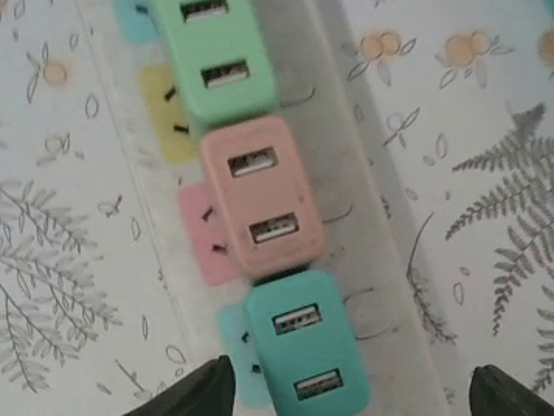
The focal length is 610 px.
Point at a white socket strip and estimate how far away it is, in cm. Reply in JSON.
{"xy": [393, 409], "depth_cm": 20.8}
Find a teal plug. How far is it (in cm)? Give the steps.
Position in the image: (306, 350)
Edge pixels: (260, 364), (355, 336)
Apparent size = √((355 - 260)² + (364 - 336)²) = 99 px
Actual size ≈ 2.6 cm
Depth = focal length × actual size / apparent size = 610 × 2.6 / 99 = 16.0 cm
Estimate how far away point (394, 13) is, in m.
0.247
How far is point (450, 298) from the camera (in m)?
0.245
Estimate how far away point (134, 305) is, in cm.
22.5
